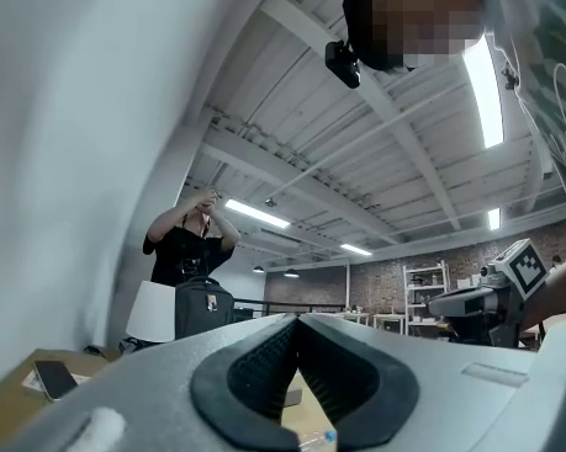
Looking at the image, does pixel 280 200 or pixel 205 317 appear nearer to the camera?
pixel 205 317

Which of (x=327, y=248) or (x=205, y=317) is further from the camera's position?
(x=327, y=248)

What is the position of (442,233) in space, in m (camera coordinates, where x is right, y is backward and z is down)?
(4.014, -3.791, 0.206)

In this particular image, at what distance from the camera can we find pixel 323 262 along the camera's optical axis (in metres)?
5.55

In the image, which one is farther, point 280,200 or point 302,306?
point 302,306

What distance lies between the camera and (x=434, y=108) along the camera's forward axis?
55.85 inches

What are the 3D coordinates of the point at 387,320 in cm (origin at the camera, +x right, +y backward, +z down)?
(269.6, -411.7, 249.7)

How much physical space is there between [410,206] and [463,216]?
1090mm

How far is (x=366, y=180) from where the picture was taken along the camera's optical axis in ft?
9.24

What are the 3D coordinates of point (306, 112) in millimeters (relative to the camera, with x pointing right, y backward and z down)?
(253, -1876, -1277)

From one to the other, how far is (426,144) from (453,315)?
2578mm

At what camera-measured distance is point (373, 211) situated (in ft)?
12.12

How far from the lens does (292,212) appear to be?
4222 mm

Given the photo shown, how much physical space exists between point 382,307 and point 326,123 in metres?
4.68

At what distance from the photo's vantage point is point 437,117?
1.50 m

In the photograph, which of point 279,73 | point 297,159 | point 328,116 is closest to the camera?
point 279,73

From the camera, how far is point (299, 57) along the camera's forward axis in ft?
4.30

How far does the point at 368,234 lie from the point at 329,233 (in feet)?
3.46

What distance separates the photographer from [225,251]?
1113 mm

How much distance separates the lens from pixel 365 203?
3.48 meters

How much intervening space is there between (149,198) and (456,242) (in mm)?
5642

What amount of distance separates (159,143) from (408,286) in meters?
5.15

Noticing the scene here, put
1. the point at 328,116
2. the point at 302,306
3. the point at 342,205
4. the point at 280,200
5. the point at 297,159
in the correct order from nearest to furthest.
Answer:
the point at 328,116, the point at 297,159, the point at 342,205, the point at 280,200, the point at 302,306
